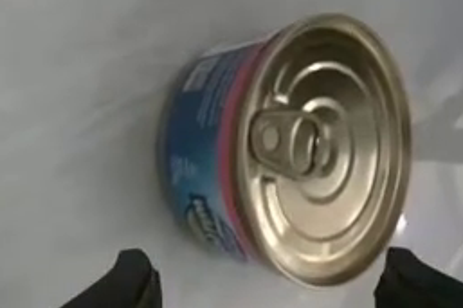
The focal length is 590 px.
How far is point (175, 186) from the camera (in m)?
0.19
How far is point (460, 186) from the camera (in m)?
0.33
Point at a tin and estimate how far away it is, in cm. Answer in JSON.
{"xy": [285, 126], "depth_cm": 16.9}
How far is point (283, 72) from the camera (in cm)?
17.2
